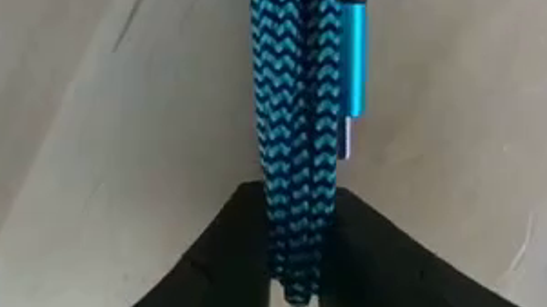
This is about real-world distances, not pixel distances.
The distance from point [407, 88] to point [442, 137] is 1.1 cm.
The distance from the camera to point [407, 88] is 10.9 cm.
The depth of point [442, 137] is 11.1 cm.
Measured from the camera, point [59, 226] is 10.9 cm away.
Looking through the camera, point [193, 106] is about 10.6 cm away.
